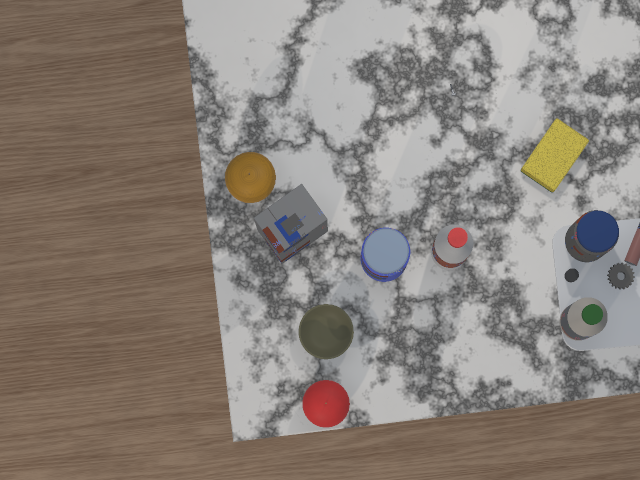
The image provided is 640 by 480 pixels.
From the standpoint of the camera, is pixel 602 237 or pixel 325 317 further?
pixel 325 317

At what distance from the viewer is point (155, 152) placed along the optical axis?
13.216 ft

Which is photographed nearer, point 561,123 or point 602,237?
point 602,237

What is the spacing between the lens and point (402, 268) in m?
3.245

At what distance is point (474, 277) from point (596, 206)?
233 mm

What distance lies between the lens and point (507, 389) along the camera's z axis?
3340mm

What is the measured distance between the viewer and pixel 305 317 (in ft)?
10.924

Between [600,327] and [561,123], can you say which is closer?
[600,327]

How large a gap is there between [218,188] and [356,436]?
0.790m

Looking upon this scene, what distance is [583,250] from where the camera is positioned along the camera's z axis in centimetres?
305.8

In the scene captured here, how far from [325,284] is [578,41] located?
583 millimetres

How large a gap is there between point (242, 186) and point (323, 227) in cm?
15.2

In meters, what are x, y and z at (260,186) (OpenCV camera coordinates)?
(-0.096, -0.086, 3.306)

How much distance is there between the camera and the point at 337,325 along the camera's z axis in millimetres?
3348

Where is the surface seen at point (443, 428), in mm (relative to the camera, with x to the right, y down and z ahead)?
(239, 365, 3970)

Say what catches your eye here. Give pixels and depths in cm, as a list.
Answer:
- gear [620,282]: 316.7 cm

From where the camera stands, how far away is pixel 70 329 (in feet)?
13.100

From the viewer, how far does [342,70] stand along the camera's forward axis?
339.6 centimetres
